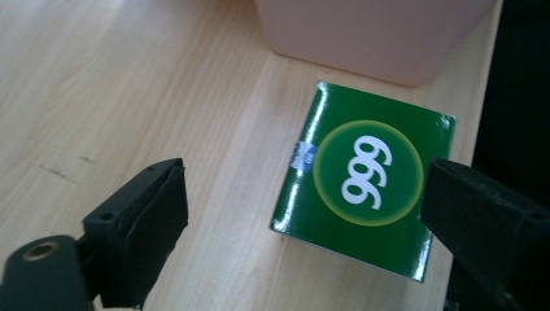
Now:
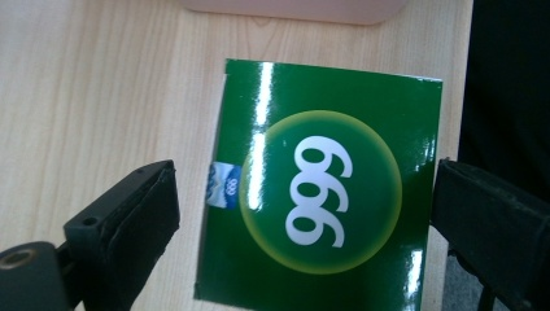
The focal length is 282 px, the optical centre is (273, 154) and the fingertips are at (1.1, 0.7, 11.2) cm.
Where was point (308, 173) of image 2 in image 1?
[362, 158]
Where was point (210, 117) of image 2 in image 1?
[278, 126]
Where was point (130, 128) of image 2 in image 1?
[213, 126]
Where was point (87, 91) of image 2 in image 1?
[187, 94]
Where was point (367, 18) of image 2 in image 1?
[405, 81]
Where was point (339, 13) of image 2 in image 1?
[384, 73]
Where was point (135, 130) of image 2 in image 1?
[217, 128]
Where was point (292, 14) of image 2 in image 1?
[351, 68]
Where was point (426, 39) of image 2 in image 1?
[448, 103]
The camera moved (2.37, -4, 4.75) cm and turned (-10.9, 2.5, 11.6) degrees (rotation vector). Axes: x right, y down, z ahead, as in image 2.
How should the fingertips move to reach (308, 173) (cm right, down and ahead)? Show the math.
In image 1: (362, 158)
Lens distortion: small
With the camera's turn undone = (362, 158) rotated by (10.9, -2.5, -11.6) degrees = (344, 87)
Disparity in y = 87 - 173 = -86 px
Pixels from centre = 87 - 154 = -67 px
Depth = (focal length * move down - pixels from centre * move ahead) / disparity = (282 * (-4) - (-67) * 4.75) / (-86) = (-1128 - (-318.25)) / (-86) = -809.75 / (-86) = 9.4 cm
Right of the camera = (x - centre x) * depth / focal length = (308 - 273) * 9.4 / 282 = 1.2 cm
Down from the camera = (y - centre y) * depth / focal length = (173 - 154) * 9.4 / 282 = 0.6 cm
From the fingertips = (right, down, depth) - fingertips = (1.2, 0.6, 9.4) - (1.1, 0.7, 11.2) = (0.1, -0.1, -1.8) cm
If I closed now, would that point be between the fingertips? yes
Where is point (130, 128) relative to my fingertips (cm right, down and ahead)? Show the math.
In image 1: (213, 126)
Lens distortion: small
With the camera's turn undone = (213, 126) rotated by (10.9, -2.5, -11.6) degrees = (188, 85)
Disparity in x = 188 - 130 = 58 px
Pixels from centre = 188 - 273 = -85 px
Depth = (focal length * move right - pixels from centre * move ahead) / disparity = (282 * 2.37 - (-85) * 4.75) / 58 = (668.34 - (-403.75)) / 58 = 1072.09 / 58 = 18.5 cm
Right of the camera = (x - centre x) * depth / focal length = (130 - 273) * 18.5 / 282 = -9.4 cm
Down from the camera = (y - centre y) * depth / focal length = (128 - 154) * 18.5 / 282 = -1.7 cm
From the fingertips = (right, down, depth) - fingertips = (-9.4, -1.7, 18.5) - (1.1, 0.7, 11.2) = (-10.5, -2.4, 7.3) cm
If I closed now, would that point be between the fingertips? no
